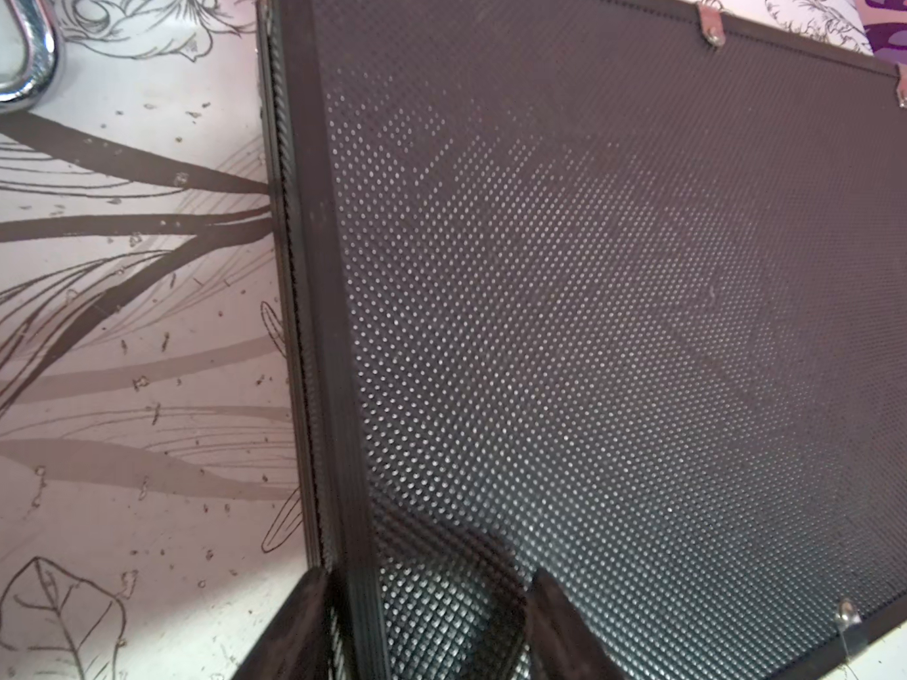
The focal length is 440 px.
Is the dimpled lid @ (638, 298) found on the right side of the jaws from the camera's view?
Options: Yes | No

Yes

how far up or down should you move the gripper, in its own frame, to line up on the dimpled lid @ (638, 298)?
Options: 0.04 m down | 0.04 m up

0.04 m up

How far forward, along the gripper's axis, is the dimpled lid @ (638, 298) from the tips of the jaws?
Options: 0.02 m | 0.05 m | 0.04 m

0.05 m

